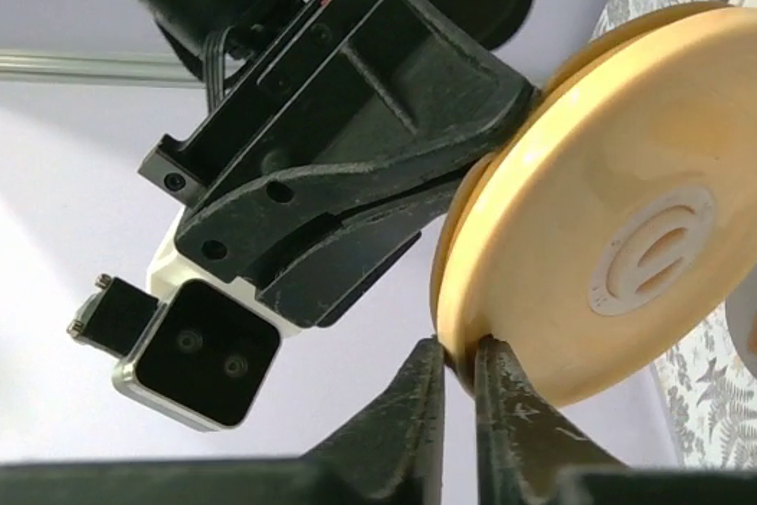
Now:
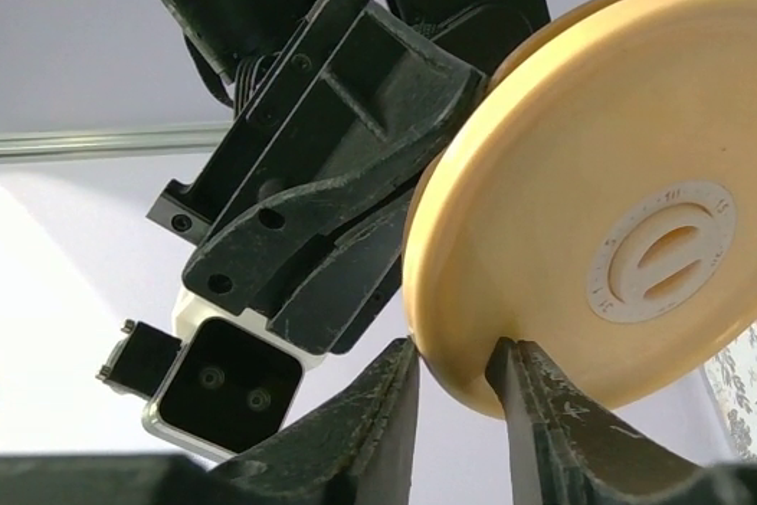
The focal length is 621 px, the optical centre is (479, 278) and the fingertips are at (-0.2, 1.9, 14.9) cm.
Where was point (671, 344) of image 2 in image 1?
[644, 334]
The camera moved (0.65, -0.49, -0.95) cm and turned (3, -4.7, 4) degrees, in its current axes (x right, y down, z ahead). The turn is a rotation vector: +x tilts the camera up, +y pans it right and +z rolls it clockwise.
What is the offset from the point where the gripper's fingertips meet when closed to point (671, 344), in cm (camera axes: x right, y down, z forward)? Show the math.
Match in image 1: (644, 334)
Lens distortion: small
Corrected for the turn = (644, 334) rotated by (-3, 4.7, -4) degrees = (706, 355)
Disparity in x = 706 - 671 = 35 px
Pixels from centre = 706 - 479 = 227 px
Depth = (focal length * move right - pixels from centre * move ahead) / disparity = (621 * 0.65 - 227 * (-0.95)) / 35 = (403.65 - (-215.65)) / 35 = 619.3 / 35 = 17.7 cm
Right of the camera = (x - centre x) * depth / focal length = (671 - 479) * 17.7 / 621 = 5.5 cm
Down from the camera = (y - centre y) * depth / focal length = (344 - 278) * 17.7 / 621 = 1.9 cm
Offset = (right, down, depth) - fingertips = (5.5, 1.9, 17.7) - (-0.2, 1.9, 14.9) = (5.7, 0.0, 2.8) cm
Between the fingers? no
